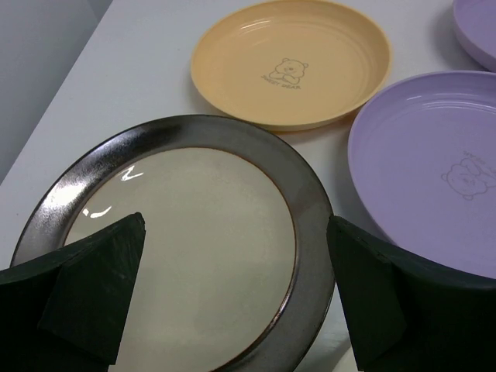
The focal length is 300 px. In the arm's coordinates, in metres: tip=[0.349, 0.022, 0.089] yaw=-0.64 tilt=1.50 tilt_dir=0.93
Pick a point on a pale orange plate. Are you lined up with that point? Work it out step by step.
Pale orange plate: pixel (288, 65)
Going straight down, the gripper lands at: (252, 279)
Gap right in the picture ≈ 0.044 m
Gap up in the picture ≈ 0.224 m
Picture right, in the arm's axes = (cos(yaw), sin(yaw)) = (cos(-0.64), sin(-0.64)) = (0.802, -0.597)
Picture up, in the arm's axes = (-sin(yaw), cos(yaw)) = (0.597, 0.802)
Move = gap right × picture right + gap up × picture up = 0.044 × (0.802, -0.597) + 0.224 × (0.597, 0.802) = (0.169, 0.153) m
New position = tip + move = (0.349, 0.022) + (0.169, 0.153) = (0.518, 0.175) m
Length of the move = √(0.169² + 0.153²) = 0.228 m
Lined up (within 0.02 m)? 0.228 ≥ 0.02, so no
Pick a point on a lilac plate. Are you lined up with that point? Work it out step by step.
Lilac plate: pixel (422, 142)
Going straight down, the gripper lands at: (252, 279)
Gap right in the picture ≈ 0.151 m
Gap up in the picture ≈ 0.110 m
Picture right, in the arm's axes = (cos(yaw), sin(yaw)) = (cos(-0.64), sin(-0.64)) = (0.802, -0.597)
Picture up, in the arm's axes = (-sin(yaw), cos(yaw)) = (0.597, 0.802)
Move = gap right × picture right + gap up × picture up = 0.151 × (0.802, -0.597) + 0.110 × (0.597, 0.802) = (0.187, -0.002) m
New position = tip + move = (0.349, 0.022) + (0.187, -0.002) = (0.536, 0.020) m
Length of the move = √(0.187² + (-0.002)²) = 0.187 m
Lined up (within 0.02 m)? 0.187 ≥ 0.02, so no
